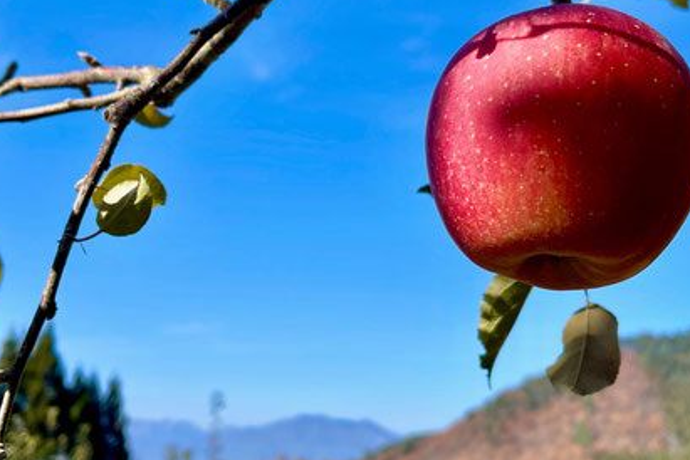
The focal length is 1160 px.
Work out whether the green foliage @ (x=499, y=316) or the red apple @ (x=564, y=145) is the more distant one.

the green foliage

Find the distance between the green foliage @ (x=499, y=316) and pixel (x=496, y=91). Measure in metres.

0.090 metres

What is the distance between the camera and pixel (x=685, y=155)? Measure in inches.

13.8 inches

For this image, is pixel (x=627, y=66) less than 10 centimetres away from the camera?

no

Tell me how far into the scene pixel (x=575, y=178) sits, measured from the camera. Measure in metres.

0.342 metres

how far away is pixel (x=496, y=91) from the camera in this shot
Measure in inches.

13.8 inches

